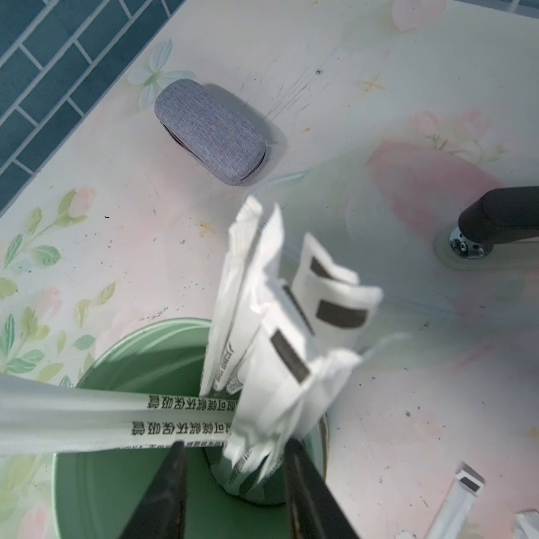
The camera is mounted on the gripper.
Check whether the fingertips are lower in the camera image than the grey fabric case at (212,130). Yes.
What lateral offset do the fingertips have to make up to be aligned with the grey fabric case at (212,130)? The lateral move that lines the hand up with the grey fabric case at (212,130) is 1.8 cm to the left.
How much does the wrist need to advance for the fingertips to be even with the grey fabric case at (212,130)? Measured along the approach axis, the fingertips are short of the grey fabric case at (212,130) by 28.7 cm.
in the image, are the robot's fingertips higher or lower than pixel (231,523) In the image, the robot's fingertips appear higher than pixel (231,523).
